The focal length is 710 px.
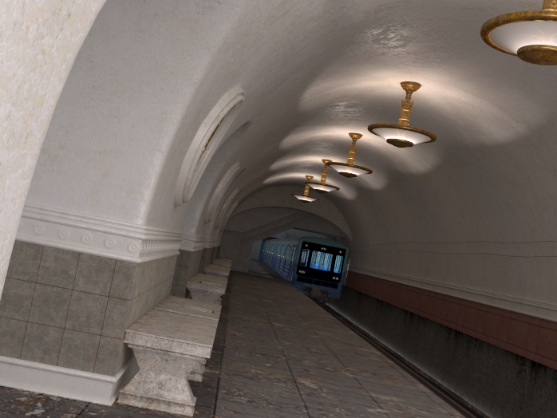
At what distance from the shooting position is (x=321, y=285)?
30.1 metres

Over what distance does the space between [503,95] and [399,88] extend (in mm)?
1772

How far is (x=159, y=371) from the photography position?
493 cm

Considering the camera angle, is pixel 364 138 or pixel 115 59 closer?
pixel 115 59

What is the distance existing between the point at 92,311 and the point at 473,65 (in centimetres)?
612

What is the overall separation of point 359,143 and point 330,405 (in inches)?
421

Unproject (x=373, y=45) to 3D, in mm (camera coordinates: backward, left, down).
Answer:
(-8354, -1122, -1932)

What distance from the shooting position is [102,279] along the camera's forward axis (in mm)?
4790

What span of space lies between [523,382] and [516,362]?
461mm

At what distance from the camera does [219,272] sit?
55.3ft

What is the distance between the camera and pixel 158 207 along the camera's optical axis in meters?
5.35

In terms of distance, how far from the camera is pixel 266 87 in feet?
25.8

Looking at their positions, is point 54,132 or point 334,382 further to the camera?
point 334,382

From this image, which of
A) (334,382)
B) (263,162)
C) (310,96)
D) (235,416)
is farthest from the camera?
(263,162)

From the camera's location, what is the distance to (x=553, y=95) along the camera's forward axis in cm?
862

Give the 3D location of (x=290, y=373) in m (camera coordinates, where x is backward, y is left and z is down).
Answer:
(-7.39, -0.12, 1.72)

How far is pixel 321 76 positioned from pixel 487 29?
393 centimetres

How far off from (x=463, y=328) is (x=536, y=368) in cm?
345

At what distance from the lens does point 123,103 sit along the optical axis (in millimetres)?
4752

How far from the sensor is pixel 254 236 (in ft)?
105

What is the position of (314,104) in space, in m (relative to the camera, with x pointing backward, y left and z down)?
(-11.53, -0.59, -1.70)

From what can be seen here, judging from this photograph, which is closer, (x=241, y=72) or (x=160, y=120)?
(x=160, y=120)

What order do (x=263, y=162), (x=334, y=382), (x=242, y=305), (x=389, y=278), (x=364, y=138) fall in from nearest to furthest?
(x=334, y=382) → (x=242, y=305) → (x=364, y=138) → (x=263, y=162) → (x=389, y=278)
